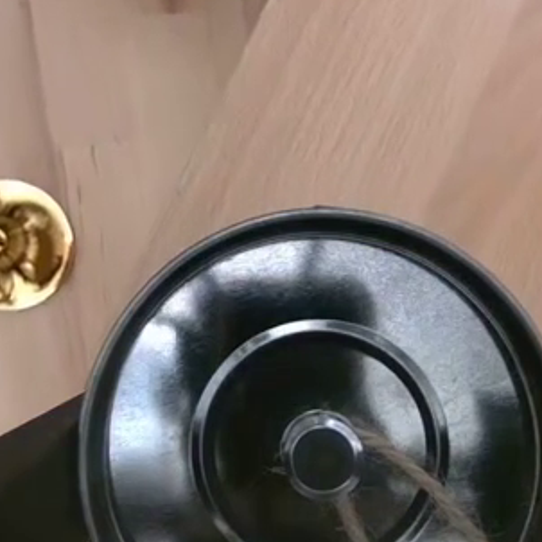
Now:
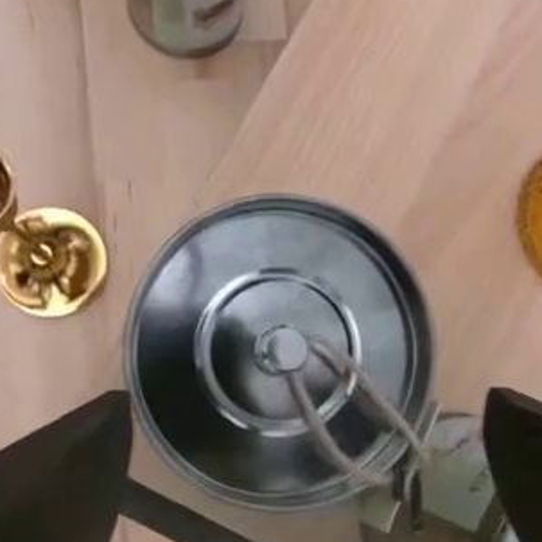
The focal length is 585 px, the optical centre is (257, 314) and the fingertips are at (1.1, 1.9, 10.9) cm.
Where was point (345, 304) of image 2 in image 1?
[422, 372]
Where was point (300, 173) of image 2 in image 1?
[308, 139]
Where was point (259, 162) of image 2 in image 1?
[255, 128]
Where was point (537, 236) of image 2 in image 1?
out of view
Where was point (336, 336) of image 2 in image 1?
[408, 425]
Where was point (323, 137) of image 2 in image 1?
[334, 92]
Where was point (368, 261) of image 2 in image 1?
[458, 300]
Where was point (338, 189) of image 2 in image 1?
[355, 158]
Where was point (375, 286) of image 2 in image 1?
[471, 340]
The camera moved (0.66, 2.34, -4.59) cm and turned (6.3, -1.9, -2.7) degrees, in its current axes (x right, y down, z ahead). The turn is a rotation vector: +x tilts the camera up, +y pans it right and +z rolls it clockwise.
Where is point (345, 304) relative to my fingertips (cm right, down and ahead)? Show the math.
In image 1: (422, 372)
Lens distortion: small
Without the rotation = (422, 372) rotated by (-6.3, 1.9, 2.7) degrees = (442, 447)
Shift in y = 447 - 304 = 143 px
Pixels from centre = 447 - 314 = 133 px
Depth = (focal length · move down - pixels from centre · move ahead) / shift = (585 · 2.34 - 133 · (-4.59)) / 143 = (1368.9 - (-610.47)) / 143 = 1979.37 / 143 = 13.8 cm
Right of the camera = (x - centre x) · depth / focal length = (345 - 257) · 13.8 / 585 = 2.1 cm
Down from the camera = (y - centre y) · depth / focal length = (304 - 314) · 13.8 / 585 = -0.2 cm
From the fingertips = (right, down, depth) - fingertips = (2.1, -0.2, 13.8) - (1.1, 1.9, 10.9) = (1.0, -2.1, 2.9) cm
Between the fingers? no
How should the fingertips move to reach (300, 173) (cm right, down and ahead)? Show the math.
In image 1: (308, 139)
Lens distortion: small
Without the rotation = (308, 139) rotated by (-6.3, 1.9, 2.7) degrees = (333, 210)
Shift in y = 210 - 173 = 37 px
Pixels from centre = 210 - 314 = -104 px
Depth = (focal length · move down - pixels from centre · move ahead) / shift = (585 · 2.34 - (-104) · (-4.59)) / 37 = (1368.9 - 477.36) / 37 = 891.54 / 37 = 24.1 cm
Right of the camera = (x - centre x) · depth / focal length = (300 - 257) · 24.1 / 585 = 1.8 cm
Down from the camera = (y - centre y) · depth / focal length = (173 - 314) · 24.1 / 585 = -5.8 cm
From the fingertips = (right, down, depth) - fingertips = (1.8, -5.8, 24.1) - (1.1, 1.9, 10.9) = (0.7, -7.7, 13.2) cm
Between the fingers? no
